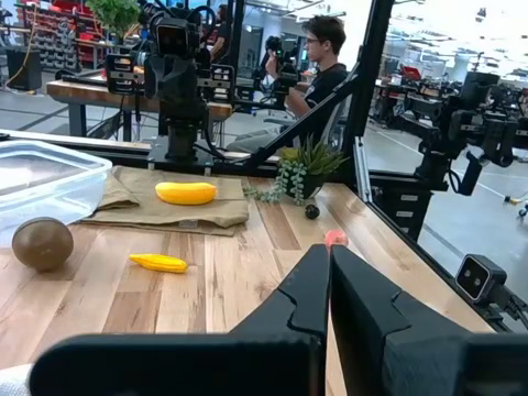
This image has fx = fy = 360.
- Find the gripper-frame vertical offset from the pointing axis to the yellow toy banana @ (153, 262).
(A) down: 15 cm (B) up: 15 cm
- A
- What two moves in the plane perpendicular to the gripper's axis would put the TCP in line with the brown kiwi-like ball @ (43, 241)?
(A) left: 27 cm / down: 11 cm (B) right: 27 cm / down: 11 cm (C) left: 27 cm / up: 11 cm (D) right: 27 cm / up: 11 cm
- A
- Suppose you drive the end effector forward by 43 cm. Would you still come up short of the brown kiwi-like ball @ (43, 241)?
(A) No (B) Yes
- A
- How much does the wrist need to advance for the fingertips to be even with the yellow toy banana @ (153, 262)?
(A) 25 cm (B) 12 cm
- A
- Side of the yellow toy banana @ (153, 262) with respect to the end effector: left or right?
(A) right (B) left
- B
